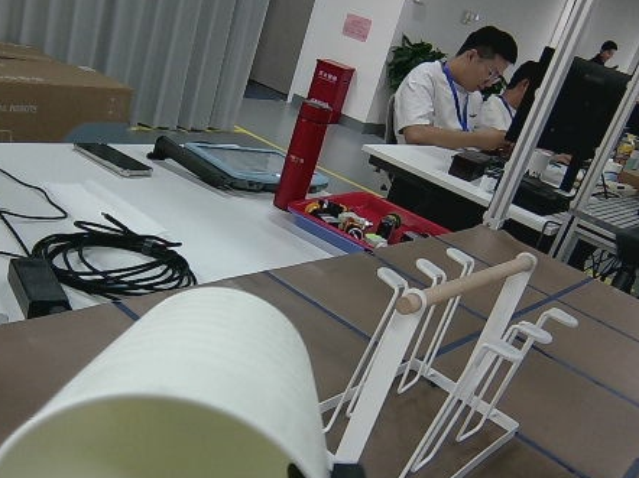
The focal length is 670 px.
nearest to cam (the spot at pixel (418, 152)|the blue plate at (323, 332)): not in the image
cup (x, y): (165, 435)
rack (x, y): (440, 364)
